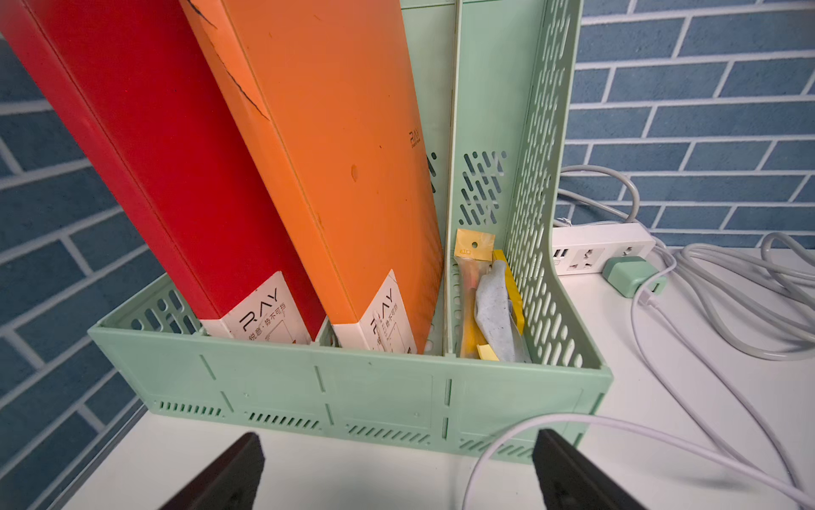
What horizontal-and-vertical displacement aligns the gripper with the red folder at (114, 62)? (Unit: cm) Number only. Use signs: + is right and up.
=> -13, 11
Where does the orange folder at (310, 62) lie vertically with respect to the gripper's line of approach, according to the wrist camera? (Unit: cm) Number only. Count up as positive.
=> 11
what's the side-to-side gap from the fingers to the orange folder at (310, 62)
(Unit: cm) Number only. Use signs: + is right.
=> -4
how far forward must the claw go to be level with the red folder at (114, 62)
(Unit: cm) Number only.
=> 10
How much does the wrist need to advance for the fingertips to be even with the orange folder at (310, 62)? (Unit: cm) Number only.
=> 11
